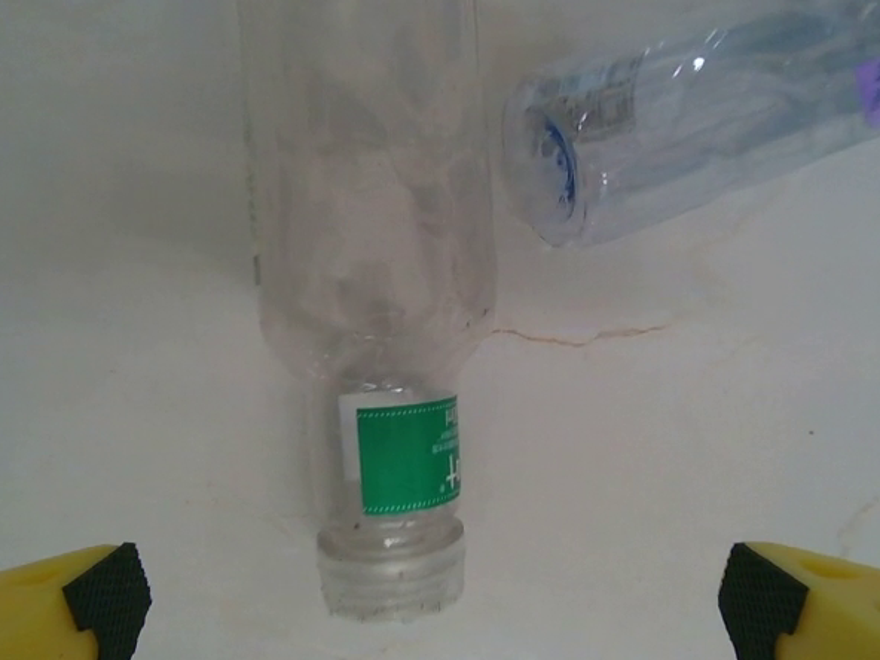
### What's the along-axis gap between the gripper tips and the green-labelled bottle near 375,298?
6.0 cm

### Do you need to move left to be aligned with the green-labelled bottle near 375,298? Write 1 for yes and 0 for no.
1

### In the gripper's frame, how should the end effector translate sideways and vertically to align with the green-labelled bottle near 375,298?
1.2 cm left; 2.5 cm up

